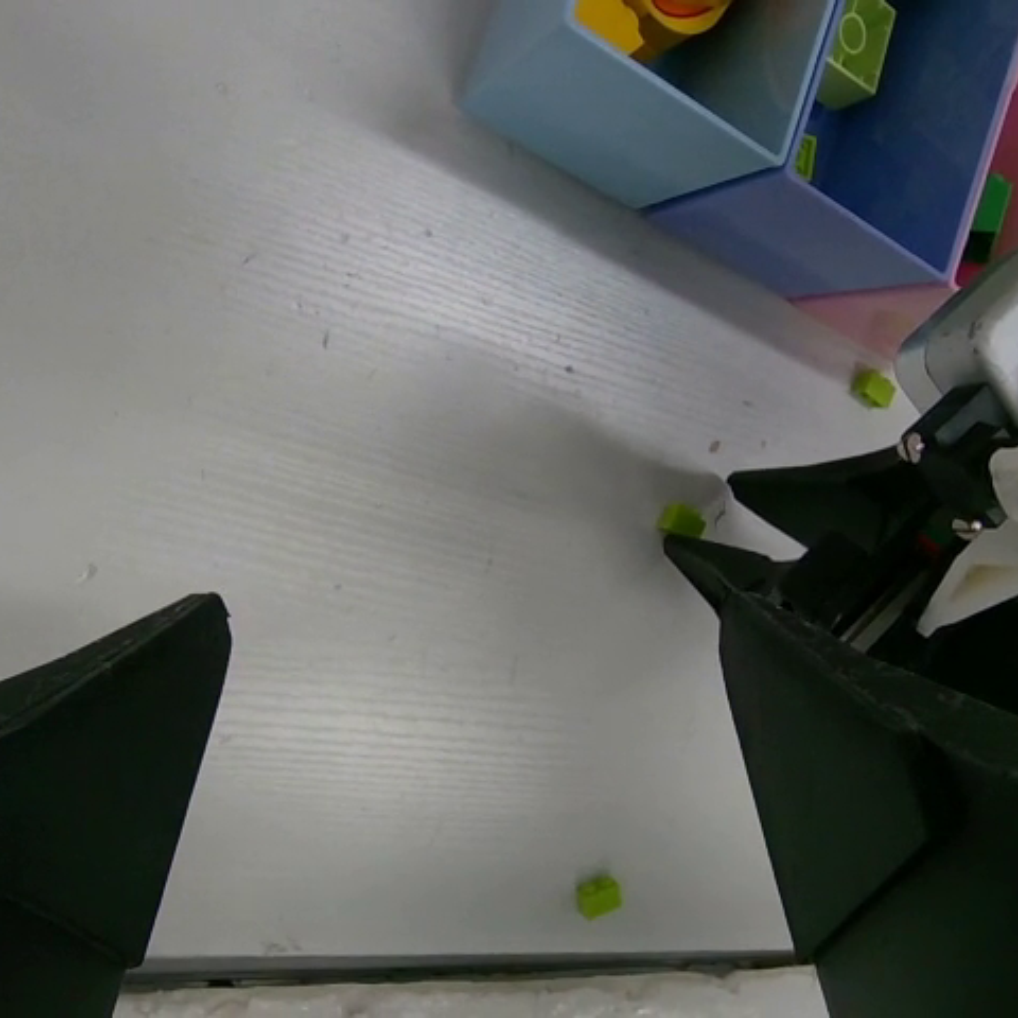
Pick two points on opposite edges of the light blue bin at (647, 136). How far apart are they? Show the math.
Physical span ≈ 9.9 cm
Edge pixels: (463, 103), (804, 103)
Span in the image = 804 − 463 = 341 px
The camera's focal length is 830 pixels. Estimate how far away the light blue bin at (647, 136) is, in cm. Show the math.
Depth = focal length × physical span ÷ span in the image = 830 × 9.9 ÷ 341 = 24.1 cm
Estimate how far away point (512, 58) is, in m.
0.221
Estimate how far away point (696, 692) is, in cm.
33.4
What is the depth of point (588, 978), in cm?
33.0
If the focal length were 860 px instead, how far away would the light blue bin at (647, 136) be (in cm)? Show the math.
Depth = focal length × physical span ÷ span in the image = 860 × 9.9 ÷ 341 = 25.0 cm
